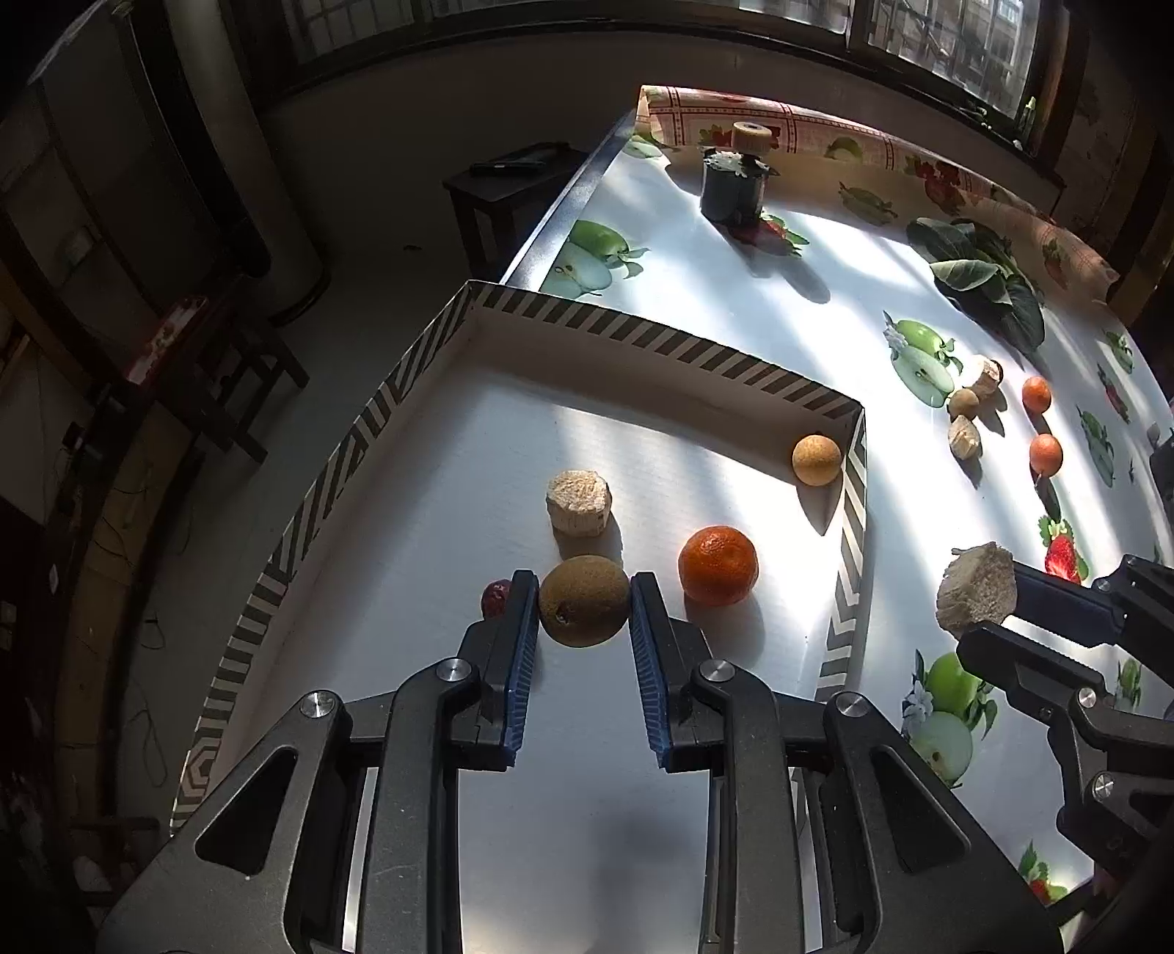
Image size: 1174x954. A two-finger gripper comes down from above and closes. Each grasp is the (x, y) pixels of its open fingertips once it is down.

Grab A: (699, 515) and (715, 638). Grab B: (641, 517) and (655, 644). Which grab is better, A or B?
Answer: A

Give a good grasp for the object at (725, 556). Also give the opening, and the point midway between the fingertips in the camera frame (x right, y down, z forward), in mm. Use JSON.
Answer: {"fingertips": [[666, 528], [753, 619]], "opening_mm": 55, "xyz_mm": [55, 40, 185]}

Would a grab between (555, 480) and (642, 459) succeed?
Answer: No

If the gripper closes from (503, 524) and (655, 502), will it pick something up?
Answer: Yes

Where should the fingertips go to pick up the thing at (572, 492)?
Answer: [[525, 504], [634, 509]]

